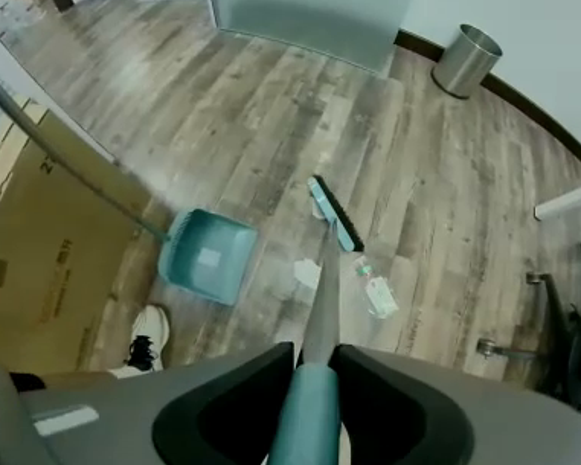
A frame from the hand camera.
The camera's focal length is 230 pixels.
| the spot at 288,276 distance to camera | 669mm |
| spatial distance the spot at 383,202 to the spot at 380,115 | 387mm |
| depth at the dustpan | 677mm |
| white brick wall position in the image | Not in view |
